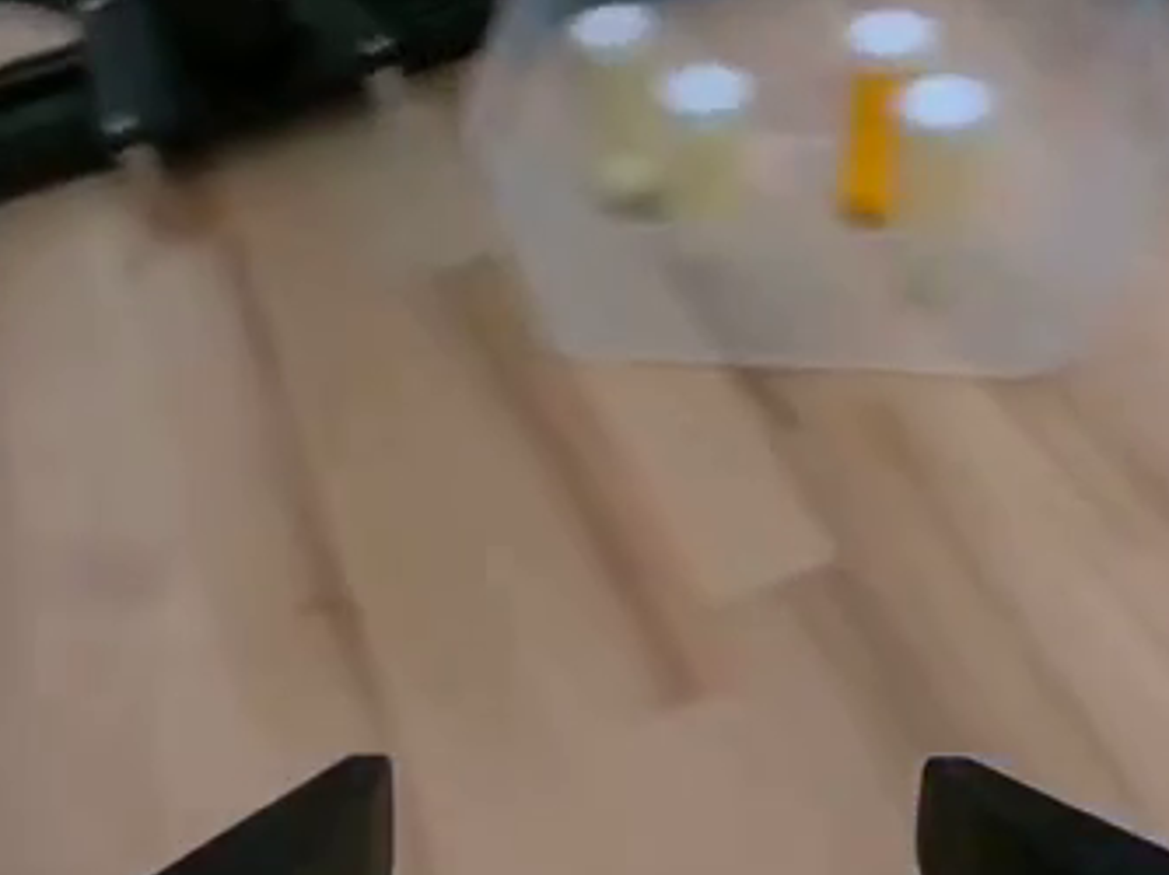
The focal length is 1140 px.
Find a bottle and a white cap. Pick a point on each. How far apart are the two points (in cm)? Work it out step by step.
Bottle: pixel (894, 40), depth ≈ 36.2 cm
White cap: pixel (946, 103), depth ≈ 33.6 cm
Difference across the image ≈ 3.2 cm
Depth difference = 36.2 - 33.6 = 2.6 cm
Straight-line distance = √(difference across the image² + depth difference²) = √(3.2² + 2.6²) = 4.1 cm
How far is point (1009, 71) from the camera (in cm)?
45.1
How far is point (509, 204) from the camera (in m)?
0.433
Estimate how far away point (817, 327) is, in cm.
37.7
